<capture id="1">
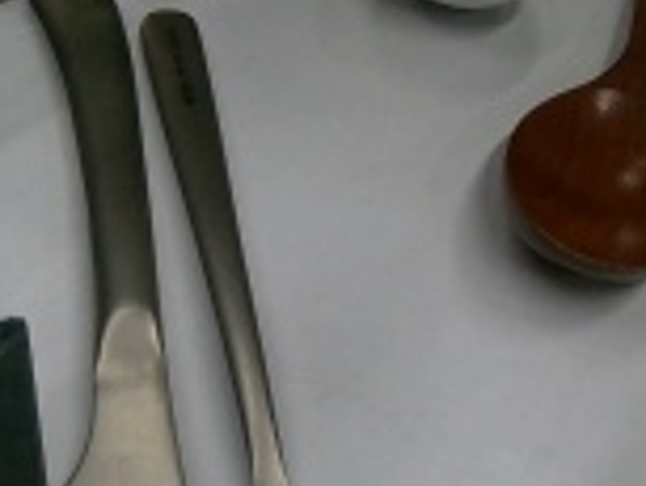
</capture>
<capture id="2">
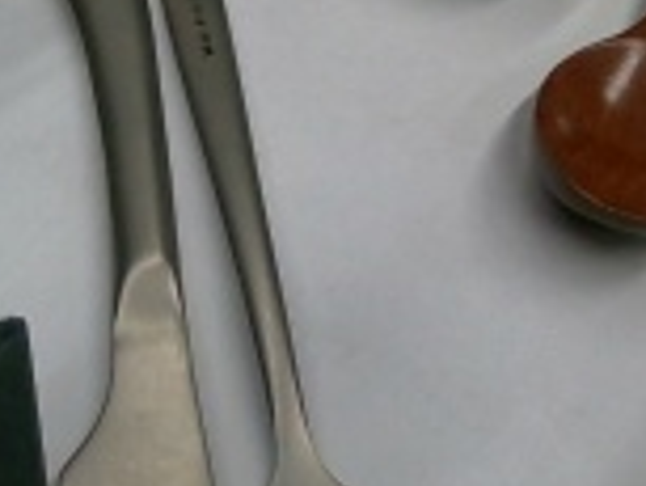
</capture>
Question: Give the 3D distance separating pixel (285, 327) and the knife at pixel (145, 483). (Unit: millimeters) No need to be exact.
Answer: 34

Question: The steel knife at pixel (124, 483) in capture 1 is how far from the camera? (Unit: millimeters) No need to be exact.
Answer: 138

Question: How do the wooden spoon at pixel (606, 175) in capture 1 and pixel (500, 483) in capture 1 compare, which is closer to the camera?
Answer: pixel (500, 483) in capture 1

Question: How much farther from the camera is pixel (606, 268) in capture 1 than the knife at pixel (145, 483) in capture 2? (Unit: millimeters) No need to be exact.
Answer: 36

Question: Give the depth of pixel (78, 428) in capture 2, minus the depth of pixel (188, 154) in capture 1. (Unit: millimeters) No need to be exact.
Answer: -51

